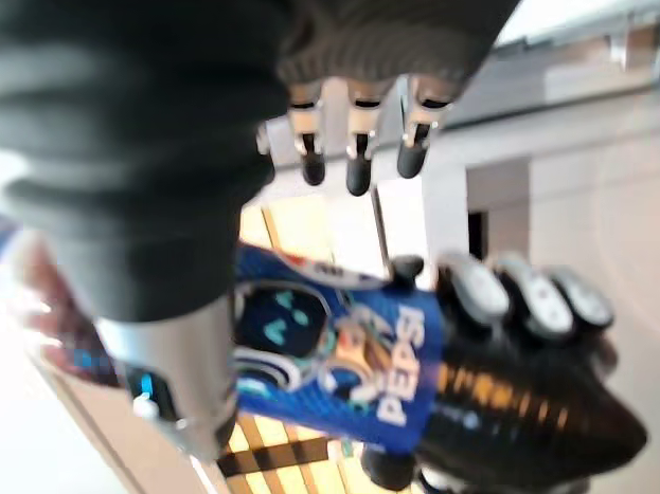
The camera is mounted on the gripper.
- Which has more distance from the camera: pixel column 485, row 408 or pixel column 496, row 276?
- Pixel column 496, row 276
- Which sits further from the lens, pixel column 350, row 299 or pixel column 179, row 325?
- Pixel column 350, row 299
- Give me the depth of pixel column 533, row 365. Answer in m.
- 0.111 metres
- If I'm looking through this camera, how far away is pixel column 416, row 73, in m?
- 0.097 metres
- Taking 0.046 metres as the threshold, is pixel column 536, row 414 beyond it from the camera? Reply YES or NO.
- YES
